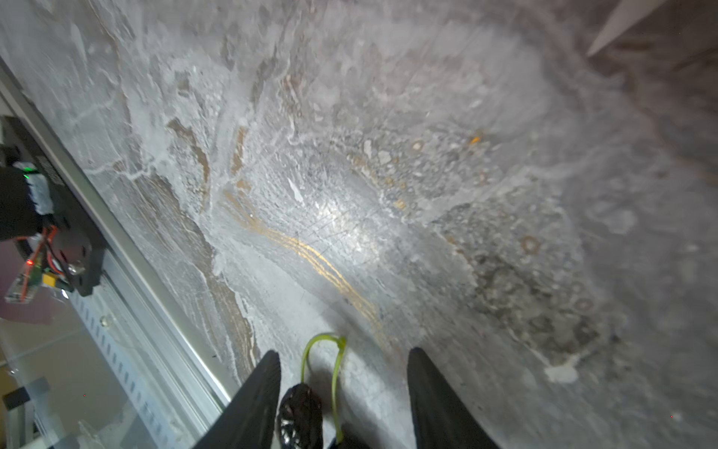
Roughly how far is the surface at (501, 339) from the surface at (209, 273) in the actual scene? 15.0 centimeters
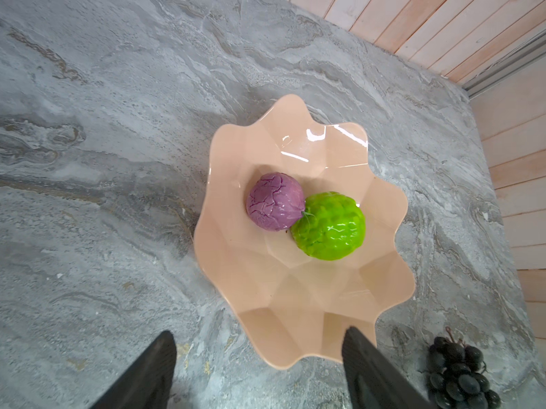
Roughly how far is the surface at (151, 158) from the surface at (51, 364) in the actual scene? 17.9 centimeters
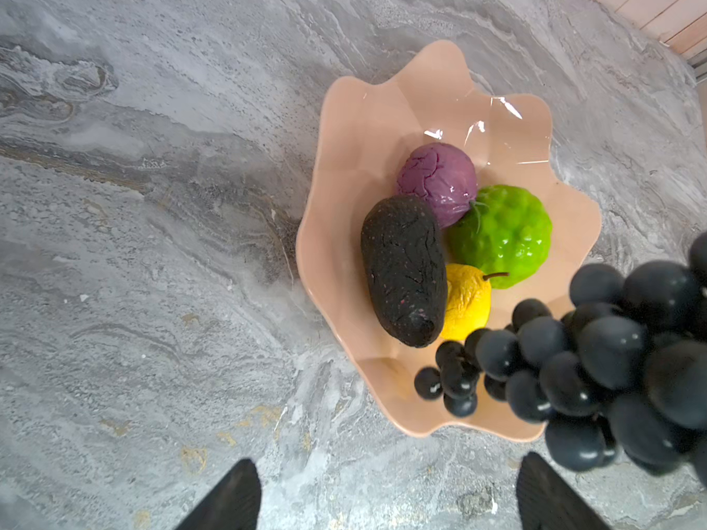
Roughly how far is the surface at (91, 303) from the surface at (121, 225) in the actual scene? 4.3 centimeters
